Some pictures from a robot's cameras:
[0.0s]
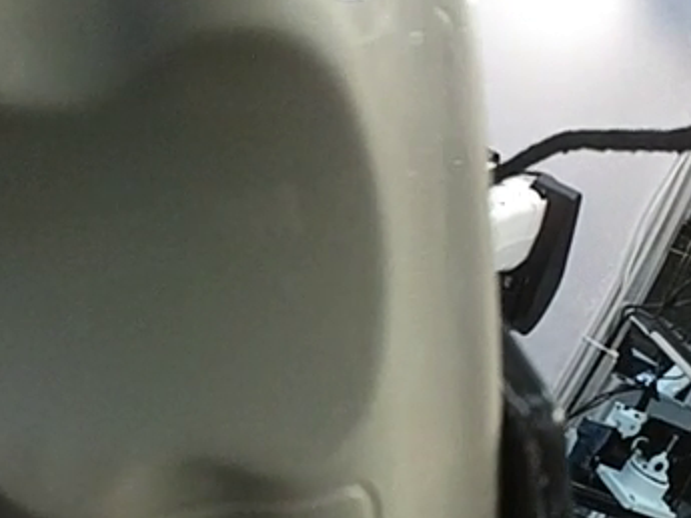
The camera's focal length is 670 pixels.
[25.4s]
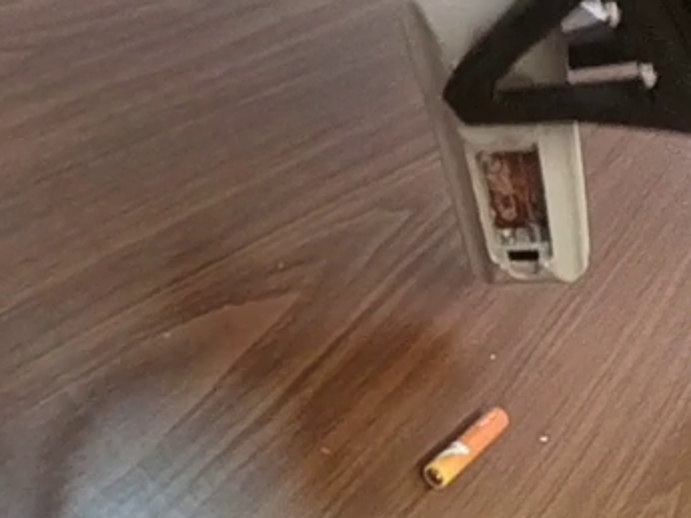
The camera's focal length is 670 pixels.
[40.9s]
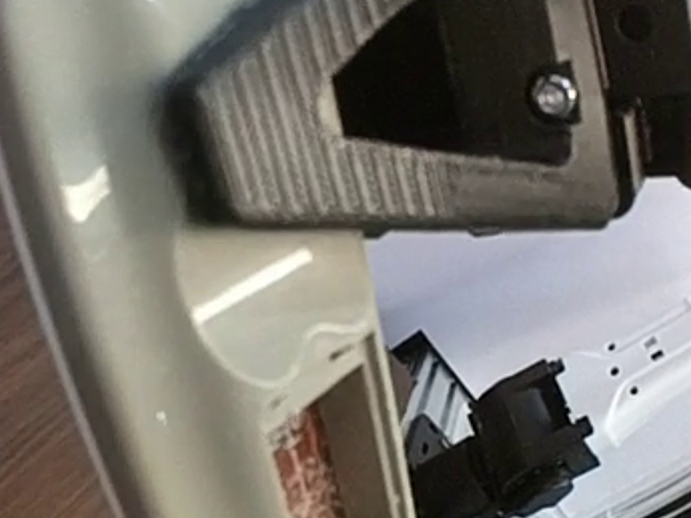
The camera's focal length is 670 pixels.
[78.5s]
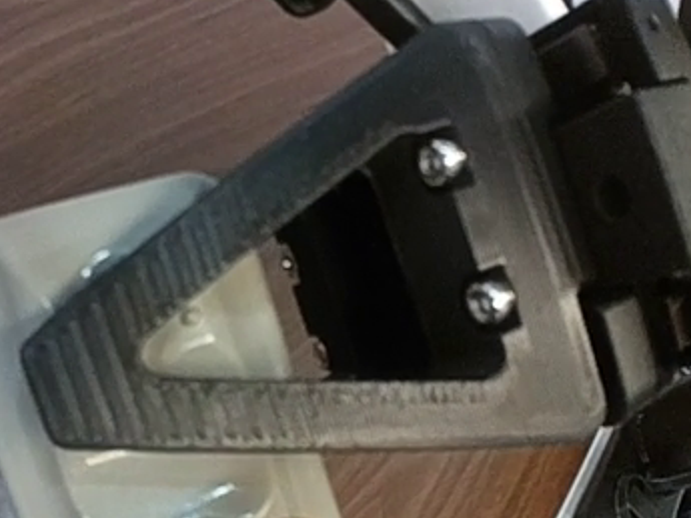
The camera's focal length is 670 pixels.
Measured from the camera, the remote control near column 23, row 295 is 3.4 inches away.
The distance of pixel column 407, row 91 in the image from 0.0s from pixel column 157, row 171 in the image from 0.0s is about 0.6 inches.
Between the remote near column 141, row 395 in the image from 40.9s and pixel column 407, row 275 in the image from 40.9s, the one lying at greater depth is pixel column 407, row 275 in the image from 40.9s.
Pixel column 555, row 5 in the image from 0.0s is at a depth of 26.4 inches.
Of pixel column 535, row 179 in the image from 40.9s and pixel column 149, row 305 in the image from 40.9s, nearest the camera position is pixel column 149, row 305 in the image from 40.9s.
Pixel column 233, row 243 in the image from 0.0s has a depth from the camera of 1.3 inches.
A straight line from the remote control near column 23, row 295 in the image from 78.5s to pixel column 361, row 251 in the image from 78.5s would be 2.3 inches long.
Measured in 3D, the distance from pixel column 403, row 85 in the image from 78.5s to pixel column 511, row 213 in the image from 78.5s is 0.9 inches.
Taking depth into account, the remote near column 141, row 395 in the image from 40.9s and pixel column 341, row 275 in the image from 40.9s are 1.2 inches apart.
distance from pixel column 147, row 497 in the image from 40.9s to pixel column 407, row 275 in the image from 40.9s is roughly 24.1 inches
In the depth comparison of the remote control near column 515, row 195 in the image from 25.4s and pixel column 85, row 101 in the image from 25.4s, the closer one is the remote control near column 515, row 195 in the image from 25.4s.
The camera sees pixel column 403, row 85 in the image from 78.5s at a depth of 3.7 inches.
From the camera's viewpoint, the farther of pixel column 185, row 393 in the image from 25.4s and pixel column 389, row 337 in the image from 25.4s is pixel column 389, row 337 in the image from 25.4s.
